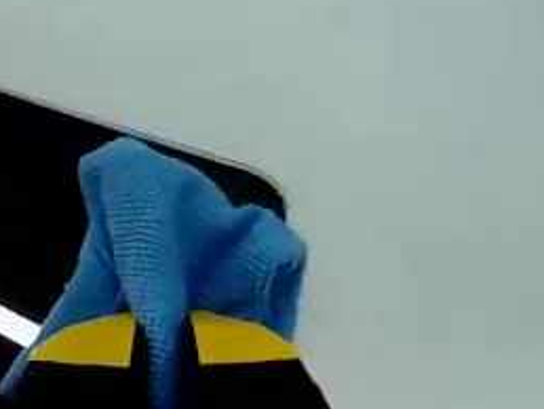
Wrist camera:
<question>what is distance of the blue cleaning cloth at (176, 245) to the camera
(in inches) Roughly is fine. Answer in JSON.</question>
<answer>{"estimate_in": 5}</answer>
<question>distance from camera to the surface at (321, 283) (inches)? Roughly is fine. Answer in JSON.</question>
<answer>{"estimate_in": 6}</answer>
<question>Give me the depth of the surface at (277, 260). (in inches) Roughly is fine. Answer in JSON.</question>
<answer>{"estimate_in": 5}</answer>
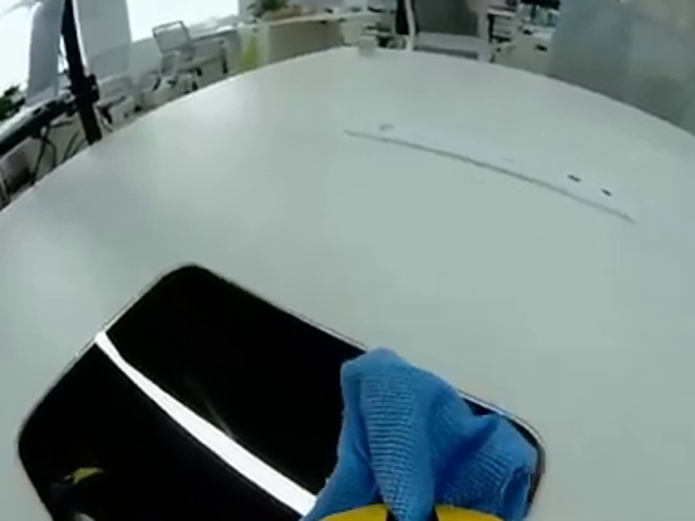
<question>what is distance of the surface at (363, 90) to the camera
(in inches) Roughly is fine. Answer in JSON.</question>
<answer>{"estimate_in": 21}</answer>
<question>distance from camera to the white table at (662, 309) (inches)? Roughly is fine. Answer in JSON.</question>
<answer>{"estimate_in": 7}</answer>
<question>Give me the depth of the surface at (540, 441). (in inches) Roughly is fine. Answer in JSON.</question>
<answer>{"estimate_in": 5}</answer>
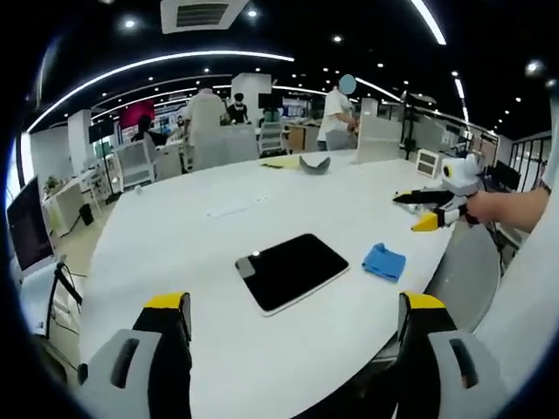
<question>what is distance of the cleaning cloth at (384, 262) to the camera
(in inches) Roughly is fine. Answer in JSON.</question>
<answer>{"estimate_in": 16}</answer>
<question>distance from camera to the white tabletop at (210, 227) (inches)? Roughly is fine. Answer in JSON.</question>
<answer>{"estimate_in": 21}</answer>
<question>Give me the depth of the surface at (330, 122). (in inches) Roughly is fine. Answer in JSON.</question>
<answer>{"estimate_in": 64}</answer>
